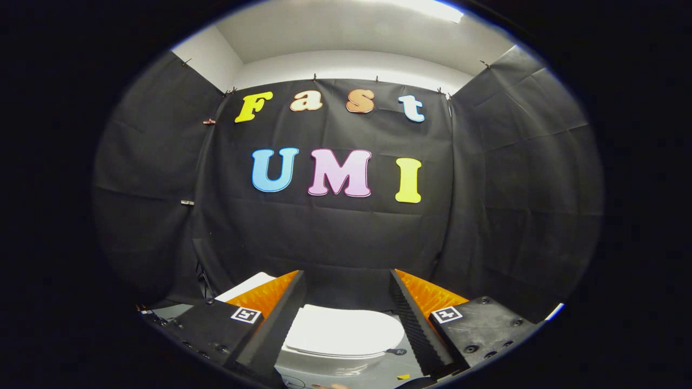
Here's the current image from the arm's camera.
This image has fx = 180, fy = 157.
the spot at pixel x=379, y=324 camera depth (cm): 51.5
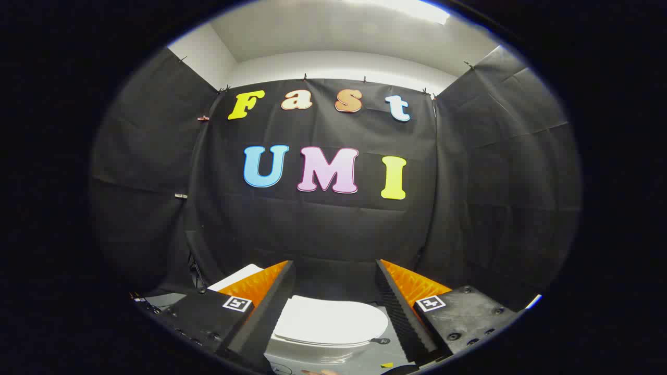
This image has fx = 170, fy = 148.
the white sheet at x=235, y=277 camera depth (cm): 47.5
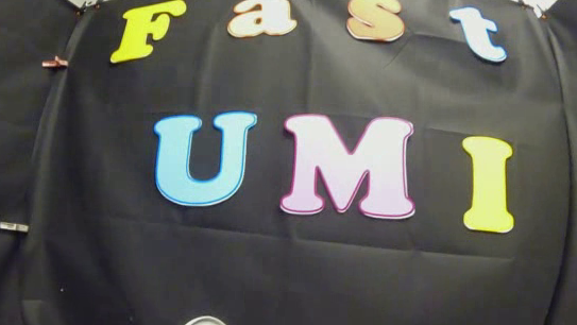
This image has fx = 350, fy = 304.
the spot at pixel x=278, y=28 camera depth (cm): 112.4
